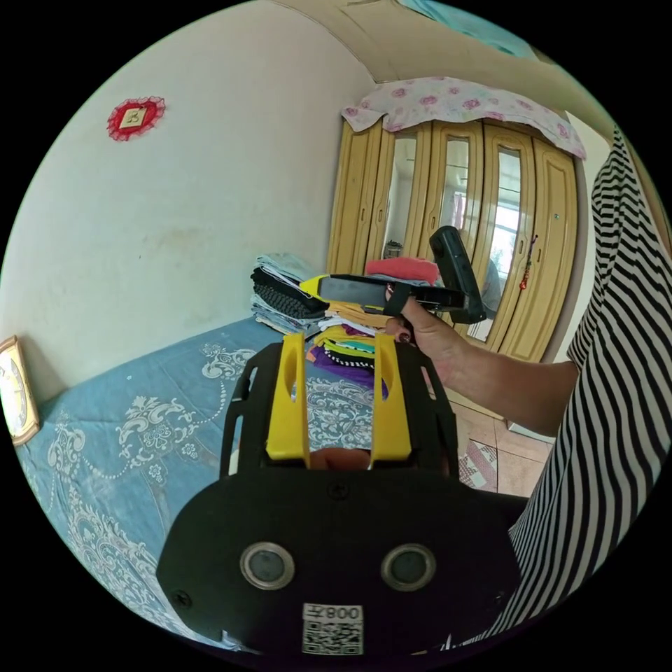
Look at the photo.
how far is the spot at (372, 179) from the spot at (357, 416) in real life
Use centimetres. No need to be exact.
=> About 182cm apart.
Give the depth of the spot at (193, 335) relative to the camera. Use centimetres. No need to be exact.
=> Somewhere near 101cm.
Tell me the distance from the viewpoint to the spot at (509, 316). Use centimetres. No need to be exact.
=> The camera is 122cm from the spot at (509, 316).
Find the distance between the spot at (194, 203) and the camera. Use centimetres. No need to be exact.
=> I'd estimate 72cm.
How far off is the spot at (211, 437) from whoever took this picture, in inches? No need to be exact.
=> Close to 20in.
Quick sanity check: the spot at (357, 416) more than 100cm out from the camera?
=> No.
